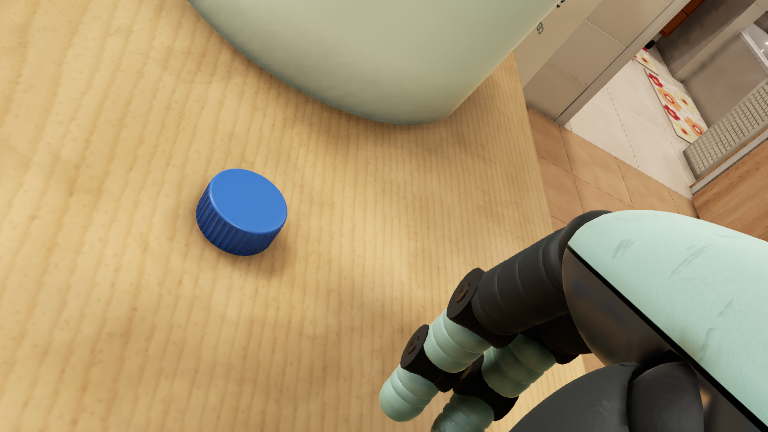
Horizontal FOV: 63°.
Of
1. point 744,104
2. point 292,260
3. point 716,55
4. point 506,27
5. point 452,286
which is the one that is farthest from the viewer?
point 716,55

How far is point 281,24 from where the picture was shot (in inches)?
12.68

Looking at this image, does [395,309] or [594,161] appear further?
[594,161]

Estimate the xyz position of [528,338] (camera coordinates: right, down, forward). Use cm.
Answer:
(4.0, 3.4, 17.4)

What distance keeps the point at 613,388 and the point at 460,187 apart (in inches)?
11.94

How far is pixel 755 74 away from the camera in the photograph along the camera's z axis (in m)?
3.614

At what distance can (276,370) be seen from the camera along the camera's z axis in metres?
0.231

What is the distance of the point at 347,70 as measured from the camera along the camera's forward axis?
0.336 m

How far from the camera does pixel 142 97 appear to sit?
0.921 ft

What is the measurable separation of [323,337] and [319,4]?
163 mm

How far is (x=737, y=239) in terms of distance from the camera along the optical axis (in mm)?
87

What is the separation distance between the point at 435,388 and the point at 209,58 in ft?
0.723

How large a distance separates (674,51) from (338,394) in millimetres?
4530

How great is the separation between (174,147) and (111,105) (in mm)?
31

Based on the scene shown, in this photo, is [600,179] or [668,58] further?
[668,58]

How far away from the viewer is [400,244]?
0.313 m

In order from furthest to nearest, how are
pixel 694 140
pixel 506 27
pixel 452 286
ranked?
pixel 694 140, pixel 506 27, pixel 452 286

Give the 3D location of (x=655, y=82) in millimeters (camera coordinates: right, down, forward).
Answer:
(1625, -799, 3776)

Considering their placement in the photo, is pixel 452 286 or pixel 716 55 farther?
pixel 716 55

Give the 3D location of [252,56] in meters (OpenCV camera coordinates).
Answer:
(-0.071, -0.086, 0.340)

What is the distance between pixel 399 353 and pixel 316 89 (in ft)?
0.512

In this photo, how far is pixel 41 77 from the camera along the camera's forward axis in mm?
257

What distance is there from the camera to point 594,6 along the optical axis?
1748 mm
